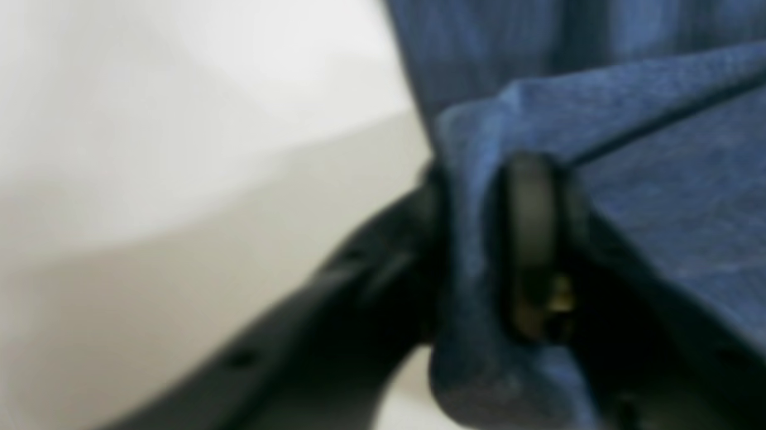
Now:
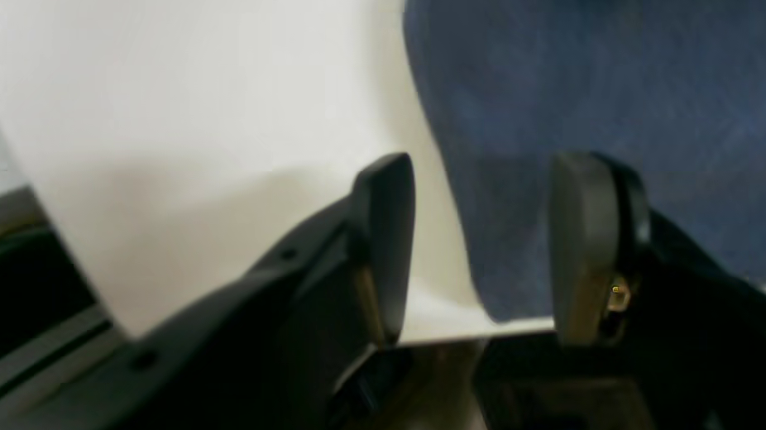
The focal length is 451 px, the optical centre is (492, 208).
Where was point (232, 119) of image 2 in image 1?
hidden
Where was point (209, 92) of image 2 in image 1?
hidden
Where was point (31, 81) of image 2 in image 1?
out of view
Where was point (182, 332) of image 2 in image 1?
on the gripper
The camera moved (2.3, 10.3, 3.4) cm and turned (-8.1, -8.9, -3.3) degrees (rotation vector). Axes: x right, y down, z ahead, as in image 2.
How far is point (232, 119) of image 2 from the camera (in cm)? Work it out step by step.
Same point in image 1: hidden, so can't triangulate
Depth ≈ 20.7 cm
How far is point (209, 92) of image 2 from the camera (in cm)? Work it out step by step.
Same point in image 1: hidden, so can't triangulate
Depth ≈ 20.3 cm
